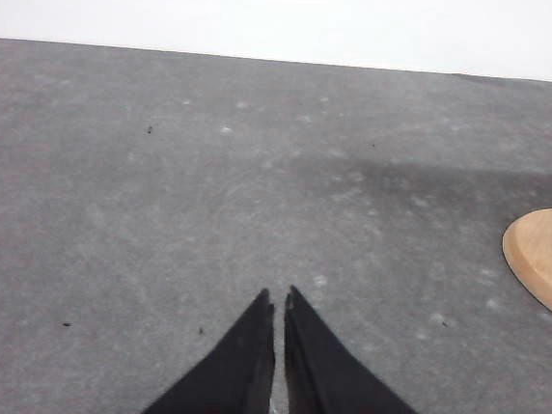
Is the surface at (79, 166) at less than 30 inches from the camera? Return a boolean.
True
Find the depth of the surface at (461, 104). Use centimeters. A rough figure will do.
62 centimeters.
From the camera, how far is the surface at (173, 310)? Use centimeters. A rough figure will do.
26 centimeters.
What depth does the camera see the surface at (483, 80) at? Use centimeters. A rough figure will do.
73 centimeters.
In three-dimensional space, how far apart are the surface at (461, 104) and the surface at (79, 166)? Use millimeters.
503 millimeters.
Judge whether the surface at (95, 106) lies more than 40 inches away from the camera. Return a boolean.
False
